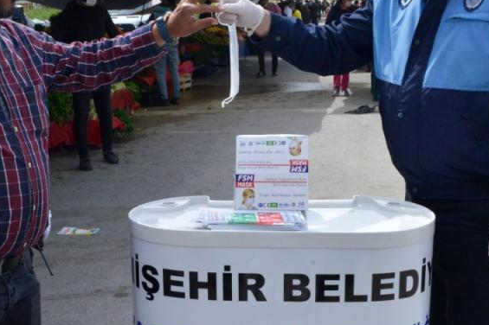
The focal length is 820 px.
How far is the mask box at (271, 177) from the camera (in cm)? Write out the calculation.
Edges: (271, 134), (271, 211)
Physical span ~ 21.8 cm
Span in the image = 211 - 134 = 77 px
Distance = focal length * physical span / span in the image = 820 * 21.8 / 77 = 232.2 cm
